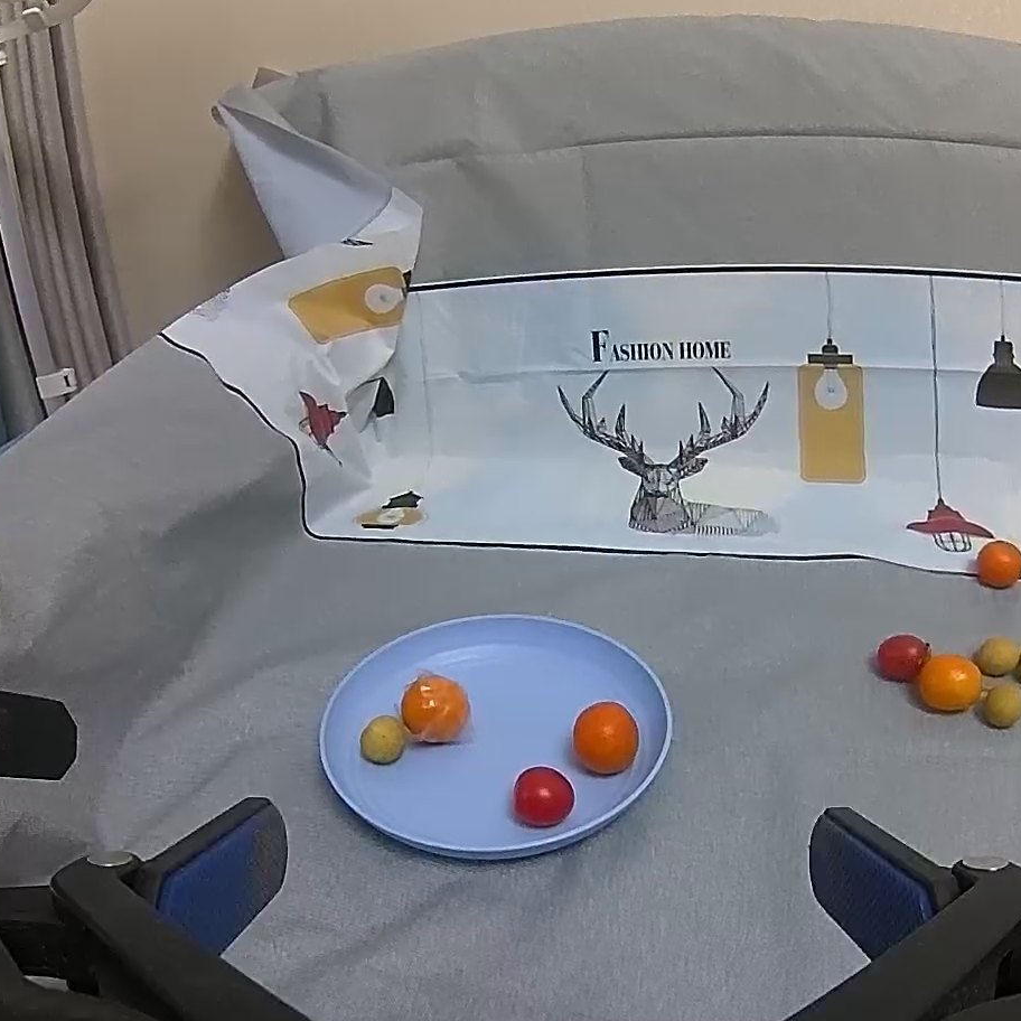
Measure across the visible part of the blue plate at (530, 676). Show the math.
Real span ≈ 19.5 cm
Edges: (320, 737), (670, 737)
Apparent span = 670 - 320 = 350 px
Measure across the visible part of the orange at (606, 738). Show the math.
Real span ≈ 3.9 cm
Edges: (606, 702), (606, 774)
Apparent span = 774 - 702 = 72 px
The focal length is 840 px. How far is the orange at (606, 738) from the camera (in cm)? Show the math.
Distance from the camera = focal length × real span / apparent span = 840 × 3.9 / 72 = 45.5 cm
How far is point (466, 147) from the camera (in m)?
0.695
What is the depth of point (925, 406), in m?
0.681
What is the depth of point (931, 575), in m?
0.594
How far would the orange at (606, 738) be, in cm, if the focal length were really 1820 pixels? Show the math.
Distance from the camera = focal length × real span / apparent span = 1820 × 3.9 / 72 = 98.6 cm
